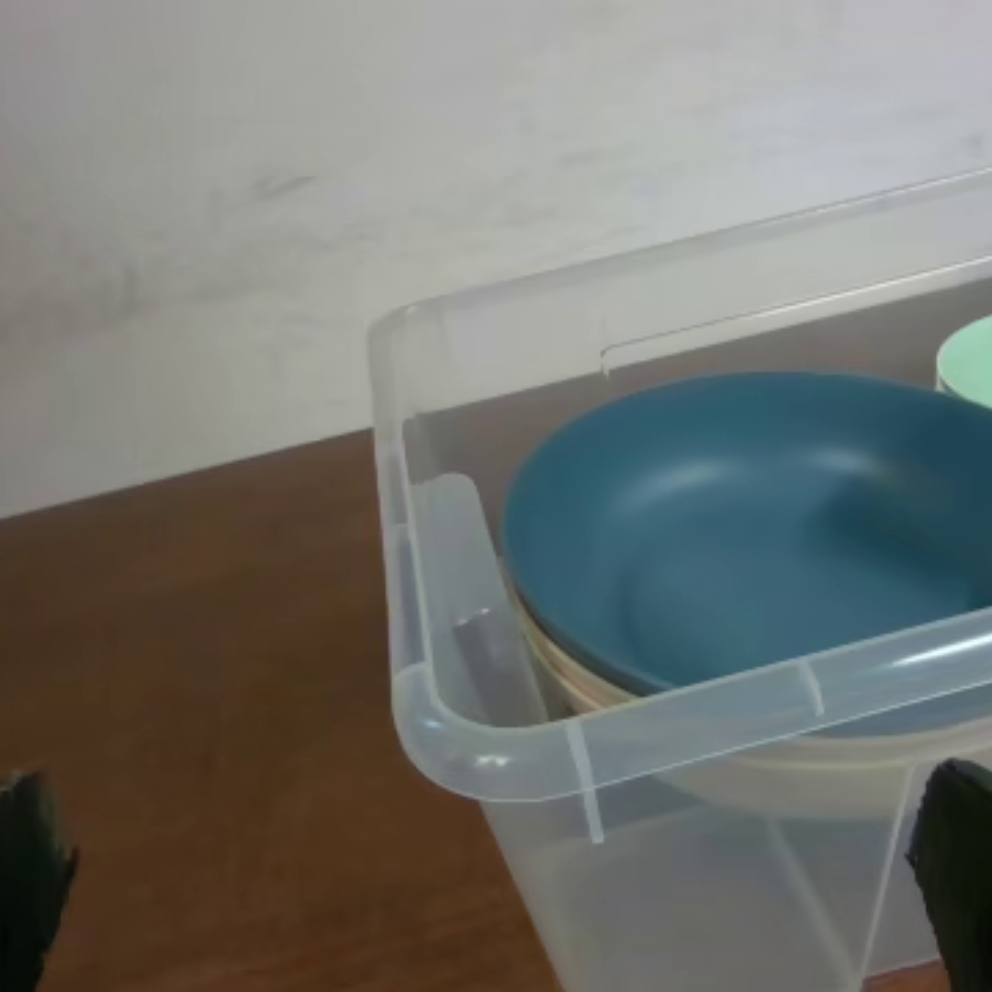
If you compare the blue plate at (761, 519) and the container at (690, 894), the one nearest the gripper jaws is the container.
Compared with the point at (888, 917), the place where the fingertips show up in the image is higher.
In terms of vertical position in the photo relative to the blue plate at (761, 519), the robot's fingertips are further down.
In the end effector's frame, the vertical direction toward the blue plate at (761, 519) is down.
